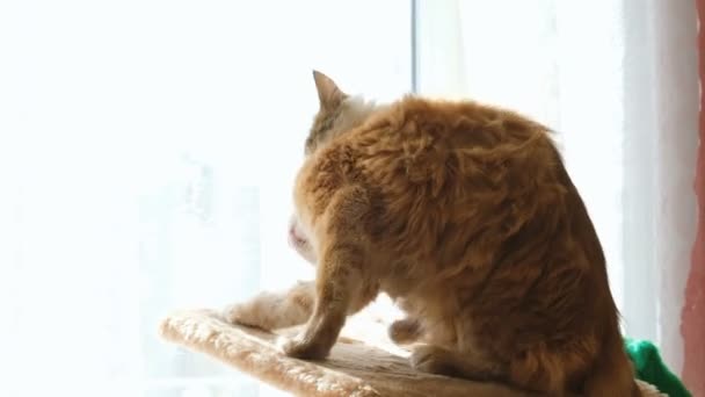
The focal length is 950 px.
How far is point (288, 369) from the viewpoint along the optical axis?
1.04 m

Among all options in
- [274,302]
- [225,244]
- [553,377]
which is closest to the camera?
[553,377]

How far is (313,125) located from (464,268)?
14.5 inches

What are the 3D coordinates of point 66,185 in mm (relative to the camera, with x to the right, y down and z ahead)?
(-445, -21, 1480)

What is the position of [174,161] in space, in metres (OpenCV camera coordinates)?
(-0.29, -0.06, 1.55)

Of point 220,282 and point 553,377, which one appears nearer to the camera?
point 553,377

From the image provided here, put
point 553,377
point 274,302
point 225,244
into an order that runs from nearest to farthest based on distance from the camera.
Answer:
point 553,377, point 274,302, point 225,244

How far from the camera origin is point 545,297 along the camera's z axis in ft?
3.65

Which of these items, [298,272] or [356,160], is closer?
[356,160]

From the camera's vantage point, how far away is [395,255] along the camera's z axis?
1124 mm

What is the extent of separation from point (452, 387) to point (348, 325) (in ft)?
1.39

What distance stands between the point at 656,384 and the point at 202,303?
73 centimetres

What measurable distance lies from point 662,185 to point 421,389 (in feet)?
2.72

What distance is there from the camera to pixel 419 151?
114 cm

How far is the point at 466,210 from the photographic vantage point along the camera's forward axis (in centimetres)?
112

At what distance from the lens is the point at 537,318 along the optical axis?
1111 millimetres

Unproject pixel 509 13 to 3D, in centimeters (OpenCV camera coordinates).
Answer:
(29, -34, 175)

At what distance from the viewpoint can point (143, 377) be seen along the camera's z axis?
1.53 metres

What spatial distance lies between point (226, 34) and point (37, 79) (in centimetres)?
32

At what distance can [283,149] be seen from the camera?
1.64m

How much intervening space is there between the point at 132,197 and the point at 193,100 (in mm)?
191

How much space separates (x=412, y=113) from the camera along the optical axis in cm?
120

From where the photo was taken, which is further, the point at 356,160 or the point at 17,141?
the point at 17,141
